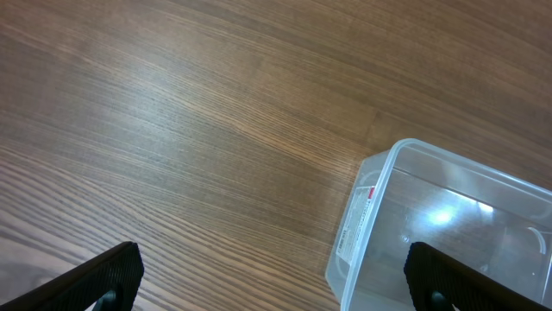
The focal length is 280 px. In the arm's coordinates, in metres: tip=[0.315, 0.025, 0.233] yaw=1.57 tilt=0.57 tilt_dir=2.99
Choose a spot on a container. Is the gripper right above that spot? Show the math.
Container: pixel (429, 198)
Spot straight below the gripper: (256, 206)
Offset right in the picture: about 0.226 m
Offset up in the picture: about 0.010 m
Picture right, in the arm's axes = (cos(yaw), sin(yaw)) = (cos(1.57), sin(1.57)) = (0.001, 1.000)
Picture up, in the arm's axes = (-sin(yaw), cos(yaw)) = (-1.000, 0.001)
Move = offset right * picture right + offset up * picture up = 0.226 * (0.001, 1.000) + 0.010 * (-1.000, 0.001) = (-0.010, 0.226) m
Target = tip + move = (0.315, 0.025) + (-0.010, 0.226) = (0.305, 0.251) m
Distance to move = sqrt((-0.010)^2 + 0.226^2) = 0.226 m
Lined up (within 0.02 m)? 0.226 >= 0.02, so no
